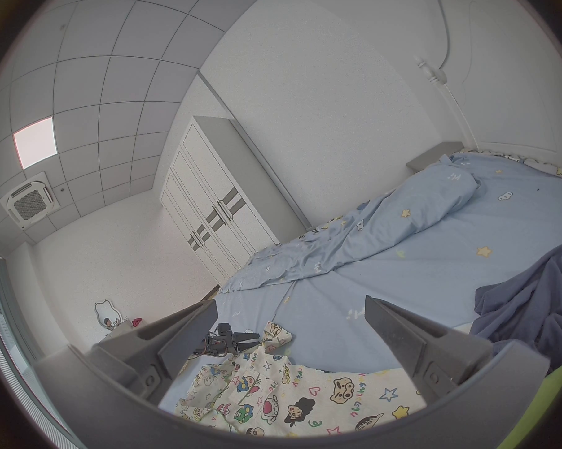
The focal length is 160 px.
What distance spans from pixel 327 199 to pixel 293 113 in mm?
912

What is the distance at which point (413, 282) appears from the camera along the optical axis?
28.3cm

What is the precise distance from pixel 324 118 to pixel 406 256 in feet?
4.465

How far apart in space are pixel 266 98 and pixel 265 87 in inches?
5.03

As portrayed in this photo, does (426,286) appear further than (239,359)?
No

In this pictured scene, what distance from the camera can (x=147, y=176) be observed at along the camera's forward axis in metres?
2.753

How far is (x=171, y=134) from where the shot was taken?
2218 mm

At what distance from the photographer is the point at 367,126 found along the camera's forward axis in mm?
1119

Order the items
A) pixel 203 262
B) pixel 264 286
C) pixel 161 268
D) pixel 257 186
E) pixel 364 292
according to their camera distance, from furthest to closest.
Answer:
pixel 161 268 > pixel 203 262 > pixel 257 186 > pixel 264 286 > pixel 364 292

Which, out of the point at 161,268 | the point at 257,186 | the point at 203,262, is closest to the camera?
the point at 257,186

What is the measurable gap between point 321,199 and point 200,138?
1.348 meters

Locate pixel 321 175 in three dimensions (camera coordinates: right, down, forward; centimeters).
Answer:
(39.1, -47.9, 150.3)

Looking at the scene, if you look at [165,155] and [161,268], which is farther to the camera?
[161,268]

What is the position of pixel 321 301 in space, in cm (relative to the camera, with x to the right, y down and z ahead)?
(12.2, 23.6, 45.5)

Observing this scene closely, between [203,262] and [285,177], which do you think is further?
[203,262]

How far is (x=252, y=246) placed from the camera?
162.9cm

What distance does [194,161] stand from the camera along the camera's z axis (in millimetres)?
1500

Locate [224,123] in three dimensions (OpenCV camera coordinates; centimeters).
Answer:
(-64.4, -113.7, 157.5)

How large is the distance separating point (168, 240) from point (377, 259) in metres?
3.867

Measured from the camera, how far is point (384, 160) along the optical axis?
117.6 cm

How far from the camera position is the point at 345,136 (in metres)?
1.242

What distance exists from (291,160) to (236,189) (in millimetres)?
633

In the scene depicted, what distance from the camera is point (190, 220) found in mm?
1964
